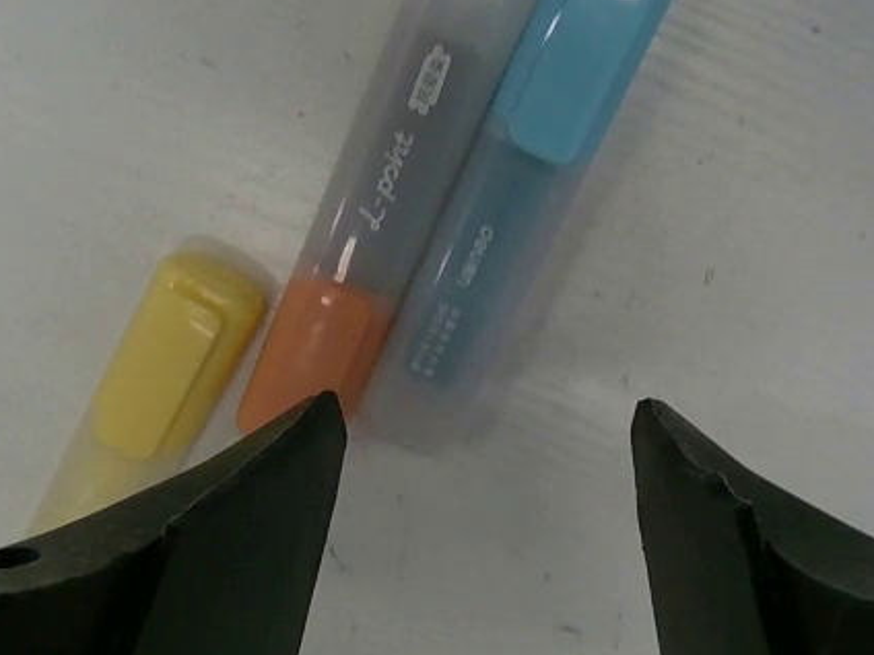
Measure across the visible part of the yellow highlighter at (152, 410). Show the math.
Physical size ~ 2.4 cm
Opposite edges: (99, 383), (198, 433)
Size in pixels = sqrt((198 - 99)**2 + (433 - 383)**2) = 111 px
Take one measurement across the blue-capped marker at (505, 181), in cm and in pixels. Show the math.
Physical size ~ 2.3 cm
Opposite edges: (466, 163), (563, 208)
Size in pixels = sqrt((563 - 466)**2 + (208 - 163)**2) = 107 px
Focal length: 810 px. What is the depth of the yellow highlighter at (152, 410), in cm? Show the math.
Distance = focal length * physical size / size in pixels = 810 * 2.4 / 111 = 17.5 cm
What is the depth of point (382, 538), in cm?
20.5
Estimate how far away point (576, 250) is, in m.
0.182
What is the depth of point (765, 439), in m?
0.200
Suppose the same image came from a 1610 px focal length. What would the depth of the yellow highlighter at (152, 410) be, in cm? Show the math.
Distance = focal length * physical size / size in pixels = 1610 * 2.4 / 111 = 34.8 cm
